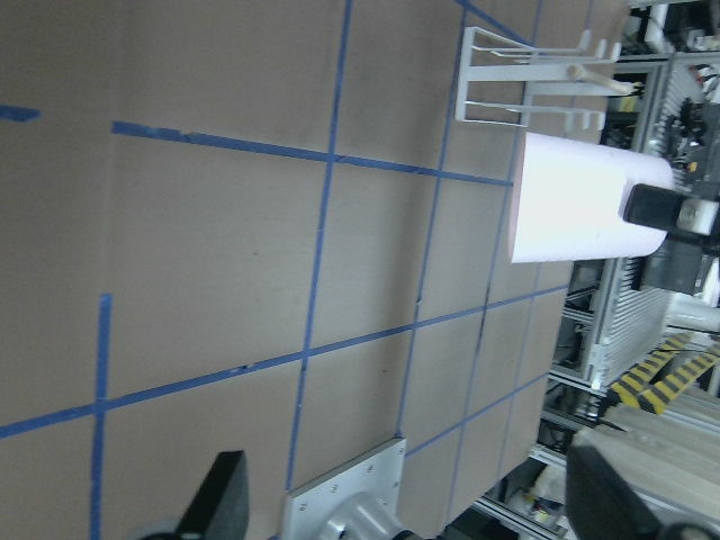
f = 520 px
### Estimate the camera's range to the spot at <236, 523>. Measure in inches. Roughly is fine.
5

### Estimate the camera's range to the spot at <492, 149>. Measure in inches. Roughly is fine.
36

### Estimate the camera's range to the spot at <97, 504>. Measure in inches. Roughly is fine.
20

